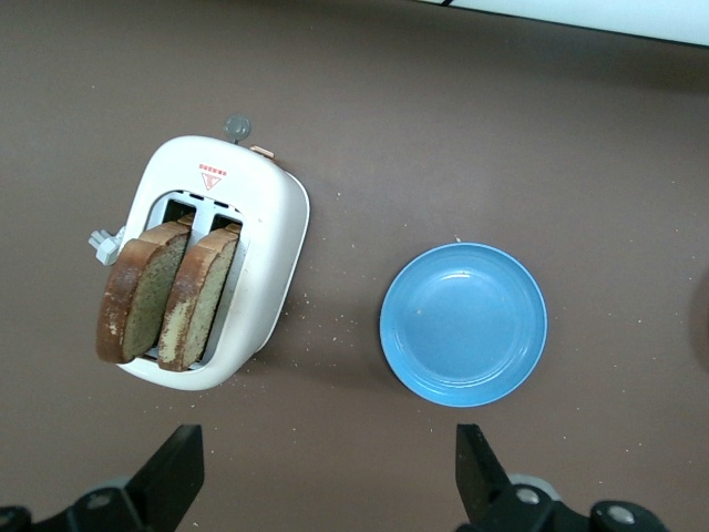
1. what depth is the spot at x=602, y=407 at
I need it in cm. Use a full sentence.
The estimated depth of the spot at x=602, y=407 from the camera is 54.1cm.
2. what depth is the spot at x=274, y=124 at
I need it in cm. Use a full sentence.
The estimated depth of the spot at x=274, y=124 from the camera is 51.2cm.
3. what depth is the spot at x=81, y=365 at
I need it in cm. Use a full sentence.
The estimated depth of the spot at x=81, y=365 from the camera is 53.4cm.
4. what depth is the spot at x=176, y=178 at
I need it in cm. Use a full sentence.
The estimated depth of the spot at x=176, y=178 from the camera is 35.8cm.
5. what depth is the spot at x=541, y=242 at
I need it in cm. Use a full sentence.
The estimated depth of the spot at x=541, y=242 from the camera is 52.5cm.
